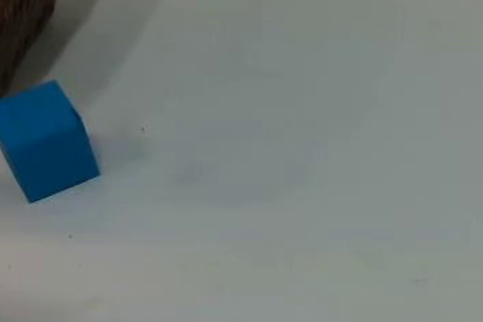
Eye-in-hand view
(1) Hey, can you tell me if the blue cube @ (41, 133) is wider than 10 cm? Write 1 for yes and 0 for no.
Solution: 0
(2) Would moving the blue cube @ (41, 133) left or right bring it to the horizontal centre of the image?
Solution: right
